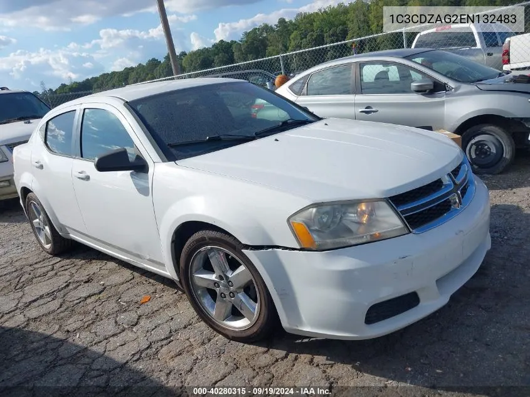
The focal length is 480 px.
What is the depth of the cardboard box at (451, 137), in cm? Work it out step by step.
Opposite edges: (435, 130), (461, 147)
Actual size ~ 33.5 cm
Size in pixels = sqrt((461 - 435)**2 + (147 - 130)**2) = 31 px
Distance = focal length * actual size / size in pixels = 480 * 33.5 / 31 = 518.7 cm
